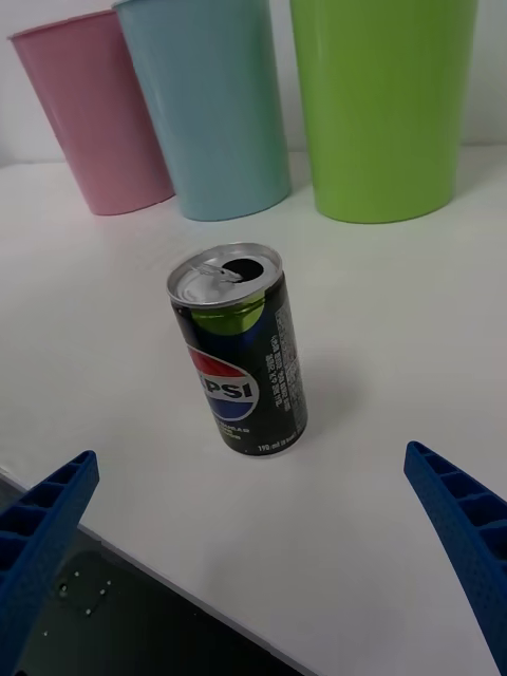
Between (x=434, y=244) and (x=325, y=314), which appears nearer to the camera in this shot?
(x=325, y=314)

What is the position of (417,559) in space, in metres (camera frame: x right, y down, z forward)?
(0.069, 0.090, 0.169)

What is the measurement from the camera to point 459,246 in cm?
35.1

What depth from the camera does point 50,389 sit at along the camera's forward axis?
0.30 metres

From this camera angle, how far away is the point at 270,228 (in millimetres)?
454

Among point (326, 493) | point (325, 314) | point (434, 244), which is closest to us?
point (326, 493)

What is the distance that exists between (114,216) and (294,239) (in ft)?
0.98

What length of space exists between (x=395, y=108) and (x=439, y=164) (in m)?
0.07

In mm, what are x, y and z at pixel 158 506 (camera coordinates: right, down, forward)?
(-46, 85, 212)

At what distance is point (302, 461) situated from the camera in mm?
217

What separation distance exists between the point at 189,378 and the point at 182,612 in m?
0.14

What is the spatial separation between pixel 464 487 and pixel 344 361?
0.512 ft

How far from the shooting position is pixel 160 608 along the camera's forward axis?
0.17 meters

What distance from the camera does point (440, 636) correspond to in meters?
0.15

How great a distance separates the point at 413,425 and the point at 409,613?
0.09 metres

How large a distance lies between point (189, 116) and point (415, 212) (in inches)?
9.87

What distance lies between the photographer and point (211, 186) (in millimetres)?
474

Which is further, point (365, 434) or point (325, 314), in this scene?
point (325, 314)

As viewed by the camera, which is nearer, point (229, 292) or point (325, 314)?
point (229, 292)

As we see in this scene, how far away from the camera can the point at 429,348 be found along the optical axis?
264mm

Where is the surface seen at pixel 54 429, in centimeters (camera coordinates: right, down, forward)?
(-12.8, 5.8, 27.2)

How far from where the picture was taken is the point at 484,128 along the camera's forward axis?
1.709 ft

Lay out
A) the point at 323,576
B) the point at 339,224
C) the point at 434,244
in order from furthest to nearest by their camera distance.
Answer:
the point at 339,224
the point at 434,244
the point at 323,576
